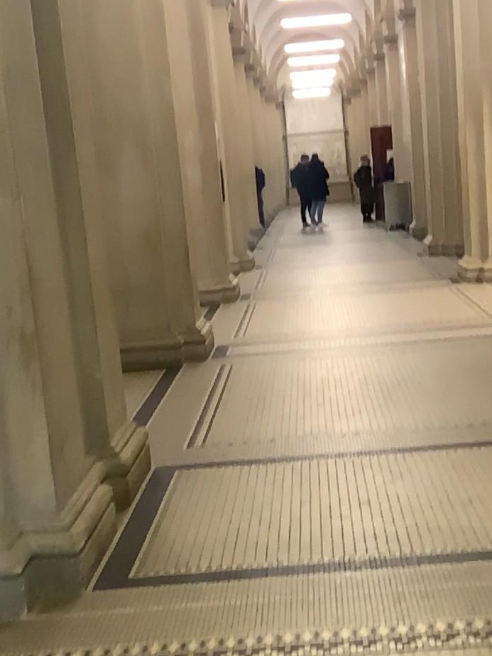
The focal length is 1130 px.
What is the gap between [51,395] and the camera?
4.42m

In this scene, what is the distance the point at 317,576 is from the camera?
167 inches

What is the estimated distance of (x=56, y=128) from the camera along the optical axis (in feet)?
14.5

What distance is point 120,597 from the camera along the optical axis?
419 cm

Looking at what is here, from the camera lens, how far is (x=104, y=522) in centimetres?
464

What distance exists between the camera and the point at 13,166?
13.7 feet

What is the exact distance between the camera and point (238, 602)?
158 inches
